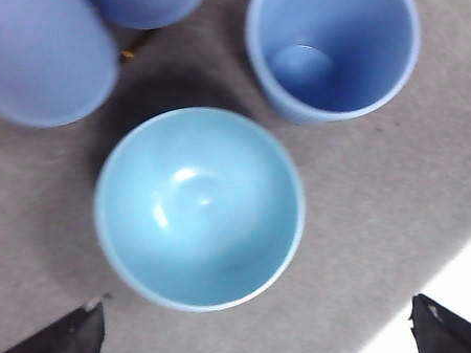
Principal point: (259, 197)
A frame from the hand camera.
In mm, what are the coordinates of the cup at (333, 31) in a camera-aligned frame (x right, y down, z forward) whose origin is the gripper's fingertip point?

(46, -135, 180)

